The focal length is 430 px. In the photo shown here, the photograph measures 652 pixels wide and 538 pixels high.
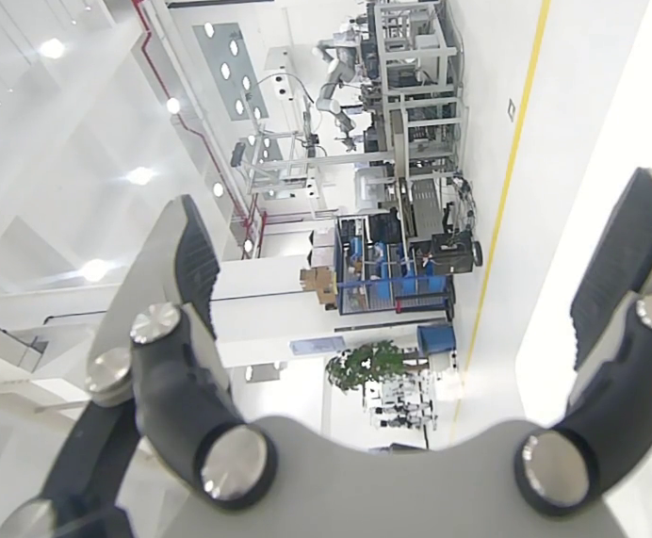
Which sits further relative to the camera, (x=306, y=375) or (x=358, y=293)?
(x=306, y=375)

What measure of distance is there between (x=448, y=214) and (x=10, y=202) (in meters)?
4.230

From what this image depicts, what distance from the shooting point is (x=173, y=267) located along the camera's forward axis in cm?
10.8

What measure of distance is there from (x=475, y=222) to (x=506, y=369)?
136.4 cm

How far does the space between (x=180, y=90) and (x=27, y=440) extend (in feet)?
14.757

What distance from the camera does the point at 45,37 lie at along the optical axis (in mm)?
3221

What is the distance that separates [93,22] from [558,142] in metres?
5.214

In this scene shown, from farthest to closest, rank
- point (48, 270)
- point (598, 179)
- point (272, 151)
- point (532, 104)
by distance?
point (272, 151) → point (48, 270) → point (532, 104) → point (598, 179)

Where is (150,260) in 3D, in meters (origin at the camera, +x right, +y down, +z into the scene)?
(-0.040, -0.004, 0.110)

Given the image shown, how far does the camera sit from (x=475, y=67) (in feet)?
10.543

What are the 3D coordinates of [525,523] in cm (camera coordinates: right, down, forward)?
(2.5, 3.0, 5.7)

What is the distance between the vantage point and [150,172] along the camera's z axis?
6.233 m

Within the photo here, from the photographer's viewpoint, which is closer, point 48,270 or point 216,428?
point 216,428

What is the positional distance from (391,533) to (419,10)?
455.1 centimetres

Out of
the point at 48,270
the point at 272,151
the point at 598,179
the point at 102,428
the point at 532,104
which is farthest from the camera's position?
the point at 272,151

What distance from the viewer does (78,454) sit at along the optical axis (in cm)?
8.4

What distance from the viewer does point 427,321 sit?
6113 mm

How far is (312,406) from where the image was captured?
778.6 cm

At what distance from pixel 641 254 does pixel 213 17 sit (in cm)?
709.0

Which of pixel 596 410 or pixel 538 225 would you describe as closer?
pixel 596 410

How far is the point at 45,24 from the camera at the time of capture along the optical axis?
319.4cm

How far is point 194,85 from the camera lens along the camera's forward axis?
6264mm

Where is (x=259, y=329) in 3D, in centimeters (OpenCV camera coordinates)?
(-84.1, 72.8, 639.8)
